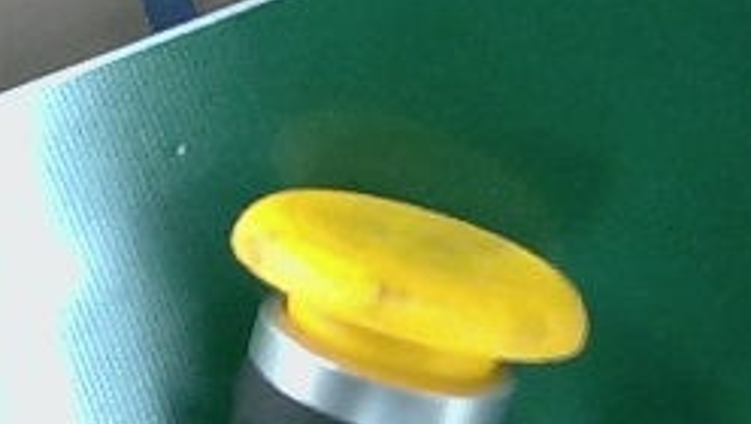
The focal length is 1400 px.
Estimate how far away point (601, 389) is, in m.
0.166
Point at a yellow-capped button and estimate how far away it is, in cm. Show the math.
Position in the image: (410, 295)
Endpoints: (230, 242), (581, 348)
Size in the image = √((581 - 230)² + (348 - 242)²) = 367 px
Real size ≈ 4.2 cm
Depth = focal length × real size / size in the image = 1400 × 4.2 / 367 = 16.0 cm
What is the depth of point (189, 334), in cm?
17.8
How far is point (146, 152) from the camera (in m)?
0.177
